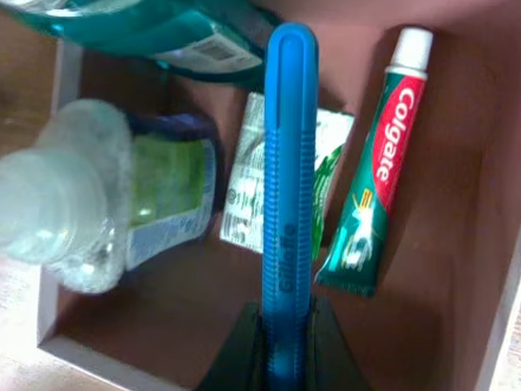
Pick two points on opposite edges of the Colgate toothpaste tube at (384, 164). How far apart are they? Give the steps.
Actual span ≈ 14.3 cm
Endpoints: (343, 288), (430, 32)
Span in the image = √((430 - 343)² + (288 - 32)²) = 270 px
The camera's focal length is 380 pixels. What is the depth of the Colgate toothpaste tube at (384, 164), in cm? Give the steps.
Distance = focal length × actual span / span in the image = 380 × 14.3 / 270 = 20.1 cm
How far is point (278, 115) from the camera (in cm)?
7.5
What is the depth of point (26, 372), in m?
0.314
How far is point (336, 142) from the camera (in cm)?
19.7
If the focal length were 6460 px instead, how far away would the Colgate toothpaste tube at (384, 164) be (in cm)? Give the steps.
Distance = focal length × actual span / span in the image = 6460 × 14.3 / 270 = 342.1 cm
